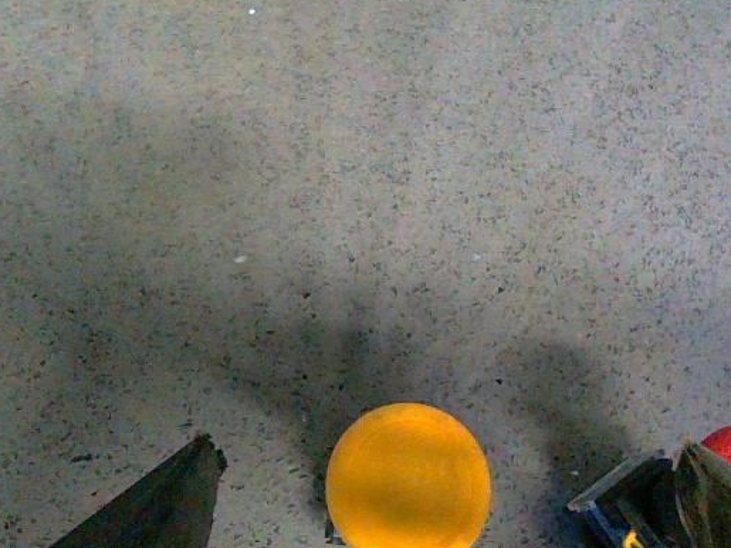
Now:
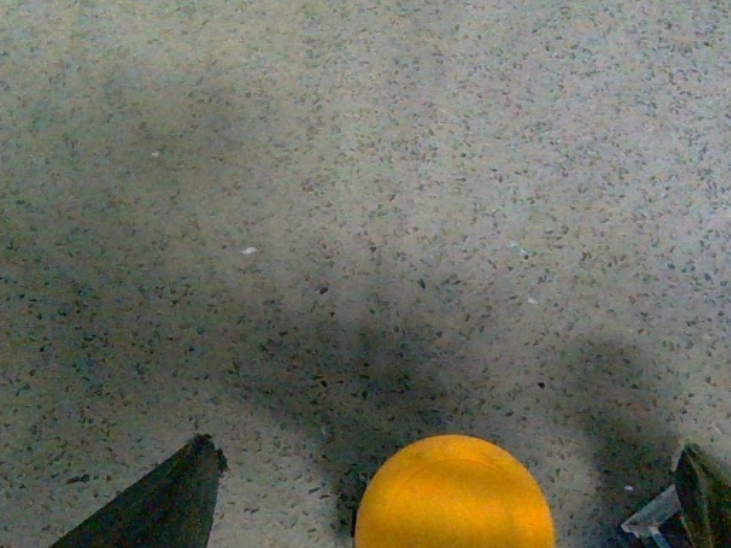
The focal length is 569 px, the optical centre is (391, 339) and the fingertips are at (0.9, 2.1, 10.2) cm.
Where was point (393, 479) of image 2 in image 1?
[358, 435]
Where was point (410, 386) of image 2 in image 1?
[382, 381]
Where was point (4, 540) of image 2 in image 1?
[14, 510]
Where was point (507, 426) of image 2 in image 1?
[468, 417]
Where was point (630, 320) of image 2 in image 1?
[579, 325]
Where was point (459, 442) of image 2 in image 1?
[413, 408]
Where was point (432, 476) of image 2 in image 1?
[390, 433]
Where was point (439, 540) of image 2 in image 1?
[394, 483]
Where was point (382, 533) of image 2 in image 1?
[347, 477]
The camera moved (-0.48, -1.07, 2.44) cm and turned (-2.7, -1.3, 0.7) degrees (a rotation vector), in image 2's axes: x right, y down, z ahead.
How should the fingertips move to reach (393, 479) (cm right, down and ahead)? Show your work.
In image 1: (358, 435)
Lens distortion: small
With the camera's turn undone = (358, 435) rotated by (2.7, 1.3, -0.7) degrees = (372, 408)
Parallax in y = 408 - 479 = -71 px
Pixels from centre = 408 - 339 = 69 px
Depth = (focal length · move down - pixels from centre · move ahead) / parallax = (569 · (-1.07) - 69 · 2.44) / (-71) = (-608.83 - 168.36) / (-71) = -777.19 / (-71) = 10.9 cm
Right of the camera = (x - centre x) · depth / focal length = (393 - 391) · 10.9 / 569 = 0.0 cm
Down from the camera = (y - centre y) · depth / focal length = (479 - 339) · 10.9 / 569 = 2.7 cm
From the fingertips = (right, down, depth) - fingertips = (0.0, 2.7, 10.9) - (0.9, 2.1, 10.2) = (-0.9, 0.6, 0.7) cm
Between the fingers? yes
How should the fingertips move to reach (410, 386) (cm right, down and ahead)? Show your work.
In image 1: (382, 381)
Lens distortion: small
With the camera's turn undone = (382, 381) rotated by (2.7, 1.3, -0.7) degrees = (395, 354)
Parallax in y = 354 - 386 = -32 px
Pixels from centre = 354 - 339 = 15 px
Depth = (focal length · move down - pixels from centre · move ahead) / parallax = (569 · (-1.07) - 15 · 2.44) / (-32) = (-608.83 - 36.6) / (-32) = -645.43 / (-32) = 20.2 cm
Right of the camera = (x - centre x) · depth / focal length = (410 - 391) · 20.2 / 569 = 0.7 cm
Down from the camera = (y - centre y) · depth / focal length = (386 - 339) · 20.2 / 569 = 1.7 cm
From the fingertips = (right, down, depth) - fingertips = (0.7, 1.7, 20.2) - (0.9, 2.1, 10.2) = (-0.2, -0.4, 10.0) cm
Between the fingers? no
